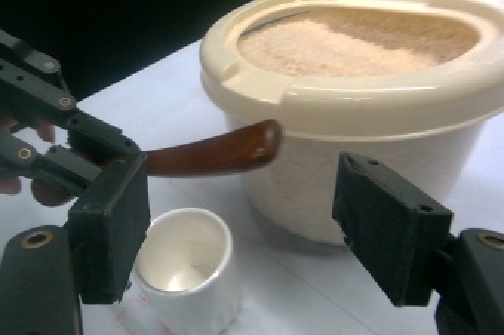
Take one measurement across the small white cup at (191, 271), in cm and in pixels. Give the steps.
Actual size ≈ 5.7 cm
Edges: (137, 282), (234, 264)
Size in the image = √((234 − 137)² + (282 − 264)²) = 99 px
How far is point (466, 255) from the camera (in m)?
0.06
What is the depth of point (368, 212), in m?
0.09
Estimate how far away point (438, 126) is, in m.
0.15
